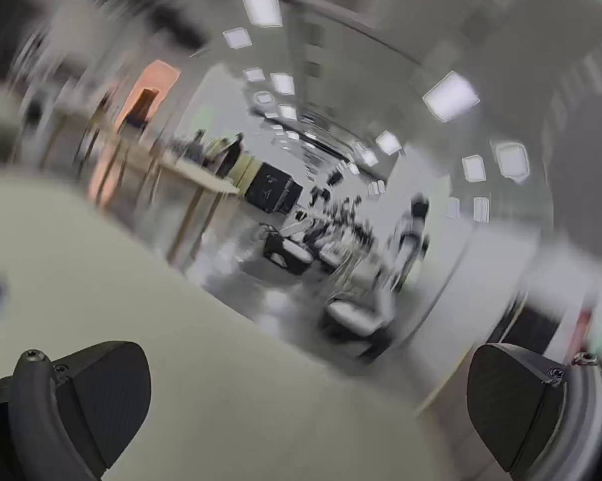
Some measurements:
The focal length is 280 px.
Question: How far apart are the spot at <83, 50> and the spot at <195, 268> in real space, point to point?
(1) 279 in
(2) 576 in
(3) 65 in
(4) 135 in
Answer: 1

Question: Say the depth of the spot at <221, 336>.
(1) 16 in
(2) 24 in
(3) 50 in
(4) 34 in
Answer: 4

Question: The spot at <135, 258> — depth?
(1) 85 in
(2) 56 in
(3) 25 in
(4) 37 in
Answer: 4

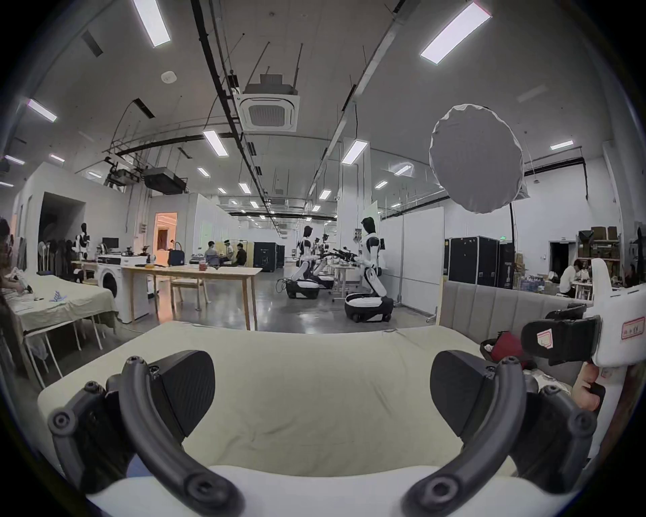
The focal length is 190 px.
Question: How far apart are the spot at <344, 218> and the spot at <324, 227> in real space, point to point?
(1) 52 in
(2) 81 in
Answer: 2

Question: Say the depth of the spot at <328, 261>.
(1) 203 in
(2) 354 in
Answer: 1

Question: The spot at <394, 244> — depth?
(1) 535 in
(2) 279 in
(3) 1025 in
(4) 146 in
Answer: 4

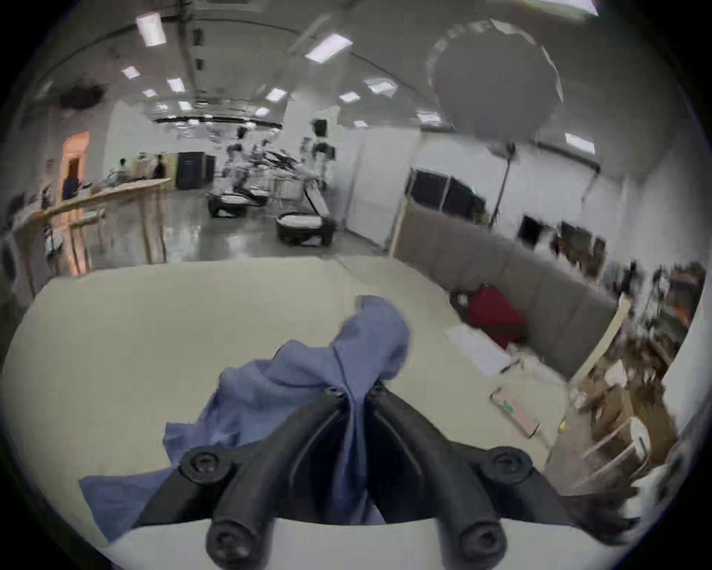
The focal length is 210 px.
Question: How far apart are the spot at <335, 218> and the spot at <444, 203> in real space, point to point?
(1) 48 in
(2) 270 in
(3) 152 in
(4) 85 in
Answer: 4

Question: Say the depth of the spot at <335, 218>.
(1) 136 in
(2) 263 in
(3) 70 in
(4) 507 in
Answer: 1

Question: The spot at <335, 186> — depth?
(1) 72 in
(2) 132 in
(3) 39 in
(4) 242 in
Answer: 2

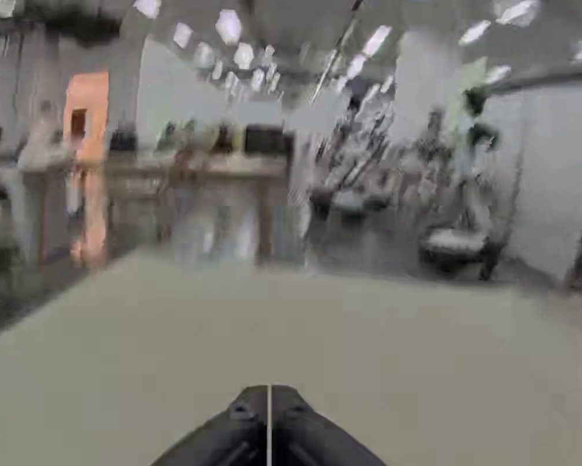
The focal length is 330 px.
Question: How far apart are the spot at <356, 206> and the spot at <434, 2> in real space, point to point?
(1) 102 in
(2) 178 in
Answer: 2

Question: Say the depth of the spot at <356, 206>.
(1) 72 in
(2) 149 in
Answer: 2

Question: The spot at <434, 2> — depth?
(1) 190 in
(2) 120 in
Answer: 1

